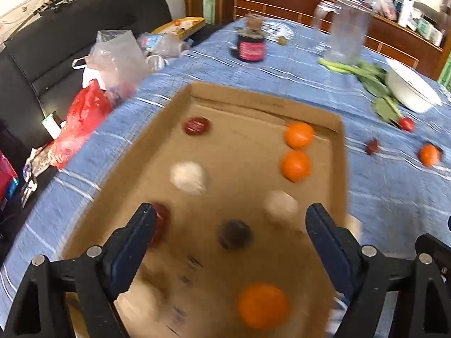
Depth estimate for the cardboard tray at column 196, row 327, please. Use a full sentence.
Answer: The z-distance from the camera to the cardboard tray at column 196, row 327 is 12.6 cm.
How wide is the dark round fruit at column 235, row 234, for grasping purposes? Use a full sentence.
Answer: A gripper closing on the dark round fruit at column 235, row 234 needs an opening of about 2.8 cm.
